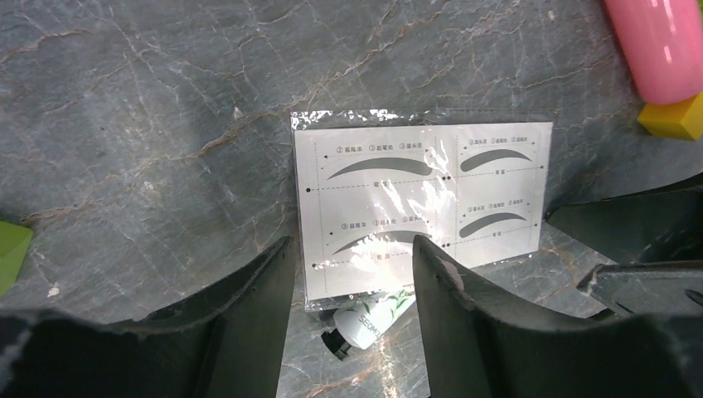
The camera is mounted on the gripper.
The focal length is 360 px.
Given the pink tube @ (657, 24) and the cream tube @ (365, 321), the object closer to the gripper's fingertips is the cream tube.
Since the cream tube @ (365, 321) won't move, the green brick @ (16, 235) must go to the right in the image to meet it.
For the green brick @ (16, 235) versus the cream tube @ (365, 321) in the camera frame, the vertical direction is up.
